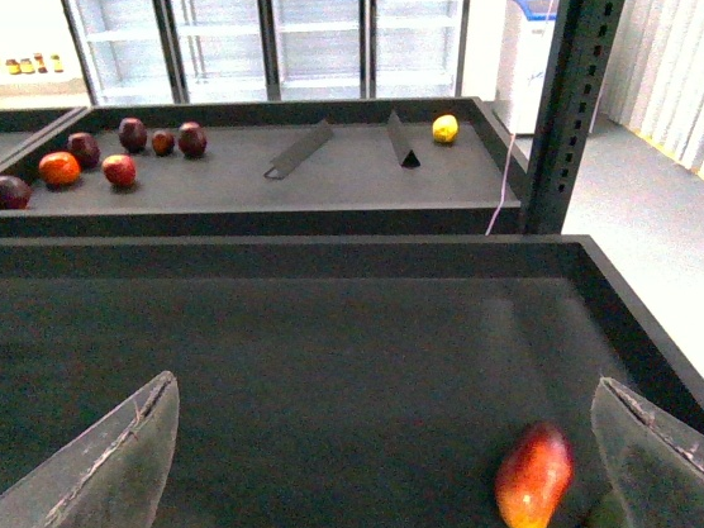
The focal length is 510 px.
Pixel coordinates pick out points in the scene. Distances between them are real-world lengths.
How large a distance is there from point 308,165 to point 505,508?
3.128ft

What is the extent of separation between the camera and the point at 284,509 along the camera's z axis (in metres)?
0.501

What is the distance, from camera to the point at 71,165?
1.179 metres

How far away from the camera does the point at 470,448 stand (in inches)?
21.89

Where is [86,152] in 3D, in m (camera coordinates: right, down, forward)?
(-0.664, -0.279, 1.253)

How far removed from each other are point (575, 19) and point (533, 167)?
0.216 meters

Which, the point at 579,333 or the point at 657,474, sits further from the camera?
the point at 579,333

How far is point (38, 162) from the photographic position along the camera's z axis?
1.210 m

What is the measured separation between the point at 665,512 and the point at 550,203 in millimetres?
780

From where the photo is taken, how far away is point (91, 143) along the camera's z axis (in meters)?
1.265

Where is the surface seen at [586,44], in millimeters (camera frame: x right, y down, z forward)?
(306, -286, 668)

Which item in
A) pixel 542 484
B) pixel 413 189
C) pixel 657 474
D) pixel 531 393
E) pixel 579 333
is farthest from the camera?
pixel 413 189

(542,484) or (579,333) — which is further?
(579,333)

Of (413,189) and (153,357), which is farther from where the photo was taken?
(413,189)

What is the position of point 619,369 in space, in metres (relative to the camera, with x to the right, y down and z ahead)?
(0.358, 0.141, 0.672)

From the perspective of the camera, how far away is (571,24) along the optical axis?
2.257 ft

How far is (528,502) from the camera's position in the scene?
462 mm

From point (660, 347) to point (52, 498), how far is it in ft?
2.258

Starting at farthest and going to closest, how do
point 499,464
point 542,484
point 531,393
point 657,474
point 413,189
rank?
1. point 413,189
2. point 531,393
3. point 499,464
4. point 542,484
5. point 657,474

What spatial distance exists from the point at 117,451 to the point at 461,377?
2.042ft

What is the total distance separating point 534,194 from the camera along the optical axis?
0.826 metres

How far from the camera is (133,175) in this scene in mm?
1160

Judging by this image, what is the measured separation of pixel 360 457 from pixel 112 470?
1.690ft
